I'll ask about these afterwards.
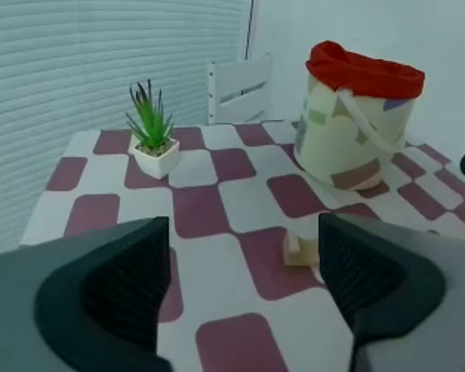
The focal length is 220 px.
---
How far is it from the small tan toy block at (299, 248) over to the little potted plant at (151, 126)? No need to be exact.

24 centimetres

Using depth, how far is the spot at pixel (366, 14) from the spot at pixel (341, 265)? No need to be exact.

93 centimetres

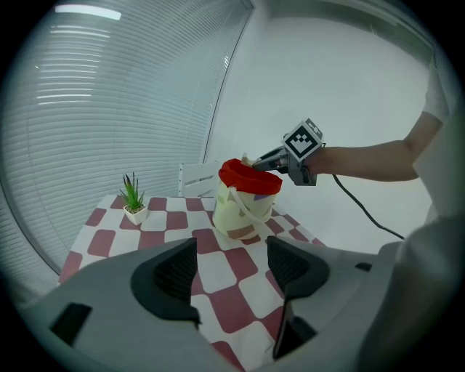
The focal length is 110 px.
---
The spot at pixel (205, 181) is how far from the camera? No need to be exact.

82 centimetres

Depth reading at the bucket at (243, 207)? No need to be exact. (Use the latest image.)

27 centimetres

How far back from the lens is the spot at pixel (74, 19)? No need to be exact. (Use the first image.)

32 centimetres

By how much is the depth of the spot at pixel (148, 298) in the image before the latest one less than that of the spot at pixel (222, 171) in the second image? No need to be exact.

20 centimetres

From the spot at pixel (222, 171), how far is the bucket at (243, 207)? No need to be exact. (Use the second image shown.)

11 centimetres

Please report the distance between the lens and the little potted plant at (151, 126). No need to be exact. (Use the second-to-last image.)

30 centimetres

